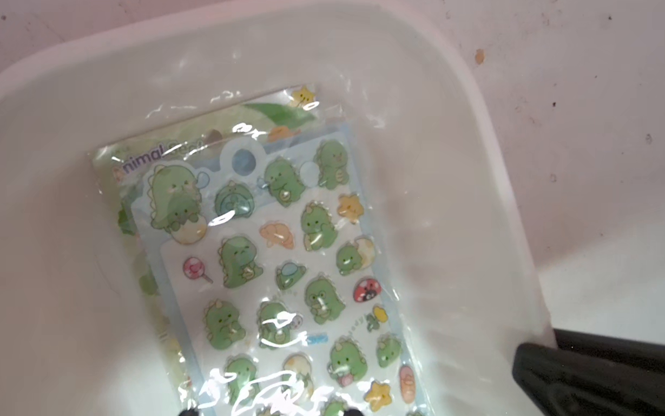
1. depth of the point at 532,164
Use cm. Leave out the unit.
22.4
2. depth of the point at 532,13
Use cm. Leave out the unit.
23.1
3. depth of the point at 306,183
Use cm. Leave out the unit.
16.5
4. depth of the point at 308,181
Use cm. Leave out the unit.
16.6
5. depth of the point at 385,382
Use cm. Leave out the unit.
17.9
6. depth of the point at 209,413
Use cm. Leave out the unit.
14.8
